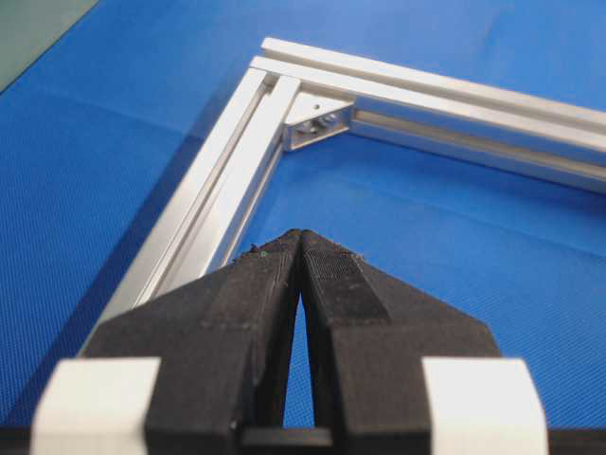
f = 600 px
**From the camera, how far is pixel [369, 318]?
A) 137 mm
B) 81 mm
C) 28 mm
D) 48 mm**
B) 81 mm

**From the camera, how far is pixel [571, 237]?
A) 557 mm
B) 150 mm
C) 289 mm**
C) 289 mm

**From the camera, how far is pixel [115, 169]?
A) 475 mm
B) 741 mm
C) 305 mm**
C) 305 mm

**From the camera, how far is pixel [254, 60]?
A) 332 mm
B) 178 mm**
A) 332 mm

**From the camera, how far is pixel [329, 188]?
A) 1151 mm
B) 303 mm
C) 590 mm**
B) 303 mm

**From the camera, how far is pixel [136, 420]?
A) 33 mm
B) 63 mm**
B) 63 mm

